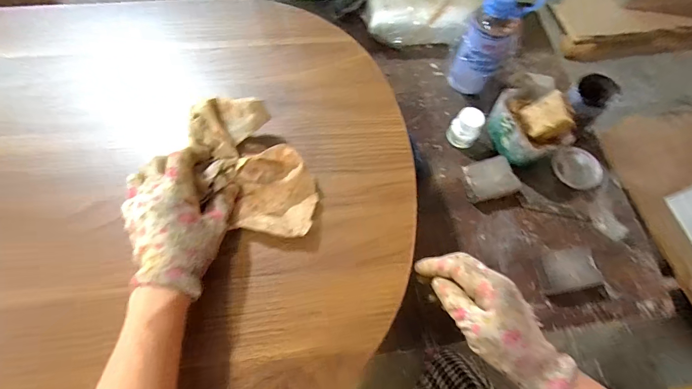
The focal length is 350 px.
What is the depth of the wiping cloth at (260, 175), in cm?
35.6
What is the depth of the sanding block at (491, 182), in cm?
49.8
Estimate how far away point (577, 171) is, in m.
0.521
